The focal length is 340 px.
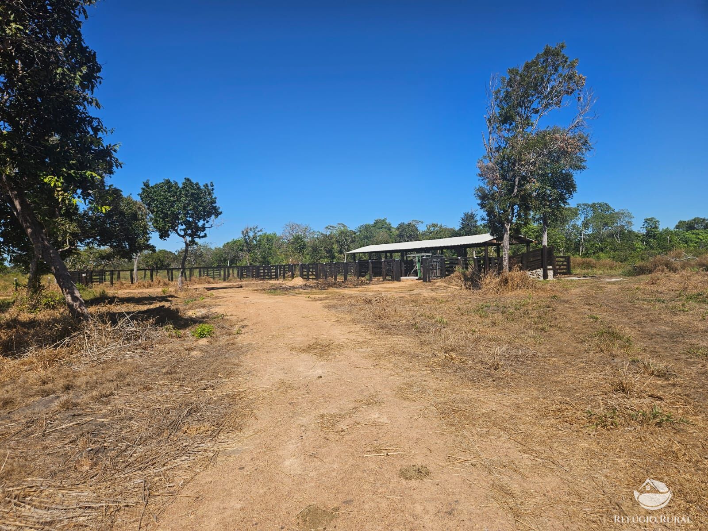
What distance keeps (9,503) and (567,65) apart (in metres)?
28.1

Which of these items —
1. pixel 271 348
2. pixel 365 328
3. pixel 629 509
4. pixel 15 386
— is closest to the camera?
pixel 629 509

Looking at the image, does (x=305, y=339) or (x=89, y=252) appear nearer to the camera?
(x=305, y=339)

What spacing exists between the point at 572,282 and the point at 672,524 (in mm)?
20337

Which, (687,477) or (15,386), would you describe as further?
(15,386)

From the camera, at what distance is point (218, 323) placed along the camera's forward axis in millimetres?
10383

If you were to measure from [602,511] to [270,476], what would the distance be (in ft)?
8.28

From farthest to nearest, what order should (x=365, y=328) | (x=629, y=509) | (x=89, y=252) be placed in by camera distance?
(x=89, y=252) > (x=365, y=328) > (x=629, y=509)

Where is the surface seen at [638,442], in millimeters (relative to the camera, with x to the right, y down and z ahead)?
(2650, 1648, 3209)

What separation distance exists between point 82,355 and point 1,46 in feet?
17.7

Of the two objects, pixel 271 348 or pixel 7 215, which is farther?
pixel 7 215

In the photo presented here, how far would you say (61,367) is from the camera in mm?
5820

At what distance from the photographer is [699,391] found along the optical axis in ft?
13.8

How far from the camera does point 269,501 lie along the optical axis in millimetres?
2658

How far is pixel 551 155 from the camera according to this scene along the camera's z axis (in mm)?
26531

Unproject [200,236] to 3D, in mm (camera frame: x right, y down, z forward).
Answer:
(-10795, -2004, 24172)

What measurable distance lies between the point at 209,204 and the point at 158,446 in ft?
74.5

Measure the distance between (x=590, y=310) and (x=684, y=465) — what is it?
863 cm

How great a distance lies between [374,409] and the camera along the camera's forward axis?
4273 mm

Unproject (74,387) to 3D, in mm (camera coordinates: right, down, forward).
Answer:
(-4112, 1791, 5059)

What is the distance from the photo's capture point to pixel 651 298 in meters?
11.7

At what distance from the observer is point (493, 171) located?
21688 millimetres

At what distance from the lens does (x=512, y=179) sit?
21250 mm
